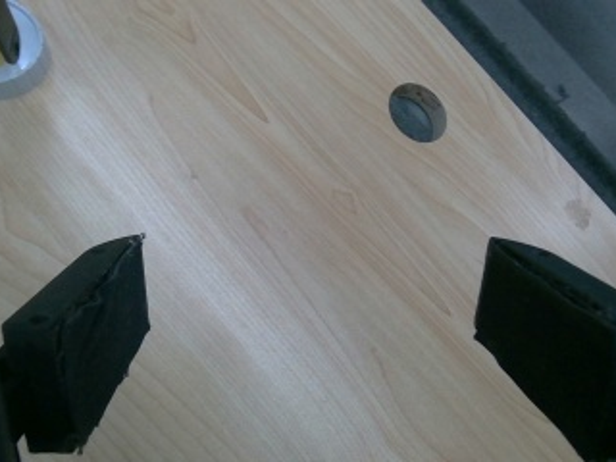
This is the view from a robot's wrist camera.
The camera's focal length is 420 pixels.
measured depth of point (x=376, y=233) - 28.2 cm
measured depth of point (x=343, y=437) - 24.1 cm
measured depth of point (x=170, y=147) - 24.6 cm
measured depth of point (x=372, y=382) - 25.5 cm
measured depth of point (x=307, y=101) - 28.9 cm
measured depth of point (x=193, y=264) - 23.5 cm
